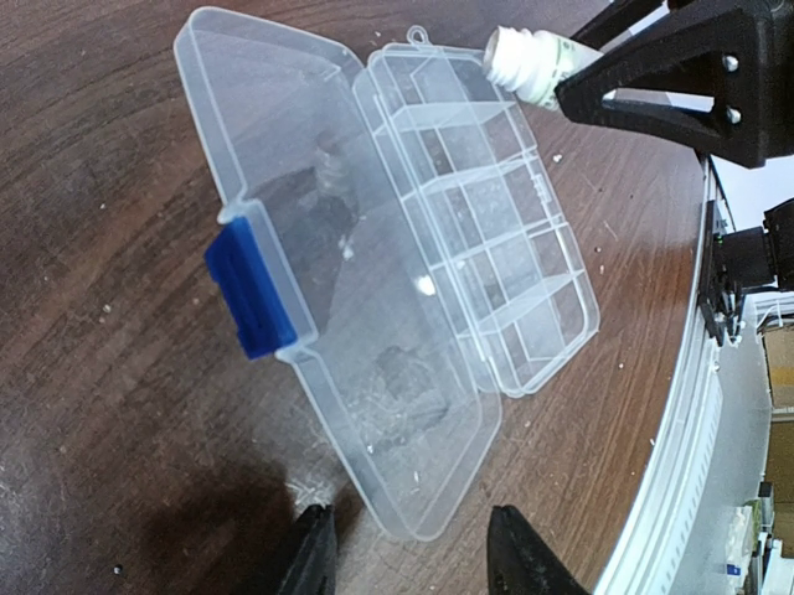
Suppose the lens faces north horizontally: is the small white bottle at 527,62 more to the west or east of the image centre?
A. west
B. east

B. east

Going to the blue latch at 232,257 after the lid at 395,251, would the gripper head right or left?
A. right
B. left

B. left

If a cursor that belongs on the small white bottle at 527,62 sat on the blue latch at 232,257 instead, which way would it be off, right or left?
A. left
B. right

A. left

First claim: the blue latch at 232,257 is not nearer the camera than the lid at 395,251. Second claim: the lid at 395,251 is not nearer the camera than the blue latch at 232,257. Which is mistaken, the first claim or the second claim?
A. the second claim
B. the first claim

B. the first claim

